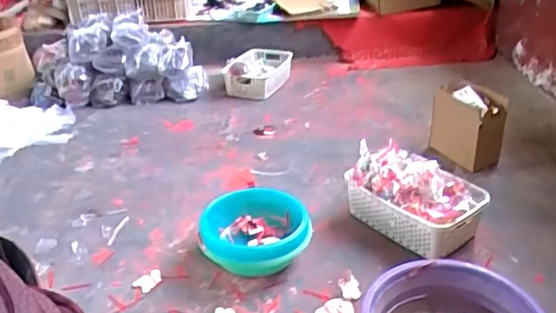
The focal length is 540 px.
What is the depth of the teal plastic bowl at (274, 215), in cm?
117.2
